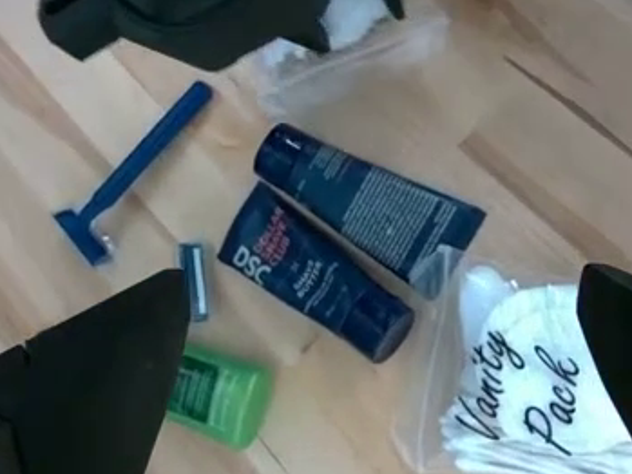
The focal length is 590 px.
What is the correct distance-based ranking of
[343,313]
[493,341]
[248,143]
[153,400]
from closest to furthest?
[153,400]
[493,341]
[343,313]
[248,143]

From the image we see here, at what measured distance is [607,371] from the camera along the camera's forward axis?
0.097 meters

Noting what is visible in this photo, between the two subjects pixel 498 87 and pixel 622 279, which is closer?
pixel 622 279

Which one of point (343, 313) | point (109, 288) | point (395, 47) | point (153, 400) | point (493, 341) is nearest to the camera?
point (153, 400)

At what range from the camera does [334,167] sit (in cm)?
26.1

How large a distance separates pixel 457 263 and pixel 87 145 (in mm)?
218

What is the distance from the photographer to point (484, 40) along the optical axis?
26.3 centimetres

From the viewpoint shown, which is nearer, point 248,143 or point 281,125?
point 281,125

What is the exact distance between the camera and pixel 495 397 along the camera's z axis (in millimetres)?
230

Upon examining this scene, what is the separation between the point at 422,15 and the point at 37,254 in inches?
9.92

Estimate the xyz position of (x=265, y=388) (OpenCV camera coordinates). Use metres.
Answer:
(-0.023, 0.070, 0.281)

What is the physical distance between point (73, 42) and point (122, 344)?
166 mm

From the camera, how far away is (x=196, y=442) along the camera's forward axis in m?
0.303

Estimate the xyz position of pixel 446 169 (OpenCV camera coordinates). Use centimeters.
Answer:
(6.0, -3.1, 26.6)

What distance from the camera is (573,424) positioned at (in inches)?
8.57

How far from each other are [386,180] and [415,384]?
9.2 centimetres

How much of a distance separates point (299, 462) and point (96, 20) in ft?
0.685

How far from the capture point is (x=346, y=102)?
0.936ft

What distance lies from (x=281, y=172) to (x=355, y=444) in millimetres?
128

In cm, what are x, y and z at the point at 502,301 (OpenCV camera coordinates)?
(7.4, 2.5, 23.3)

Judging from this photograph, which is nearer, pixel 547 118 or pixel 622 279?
pixel 622 279

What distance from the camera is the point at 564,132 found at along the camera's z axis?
0.816 ft

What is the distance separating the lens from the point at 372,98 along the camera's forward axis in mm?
281
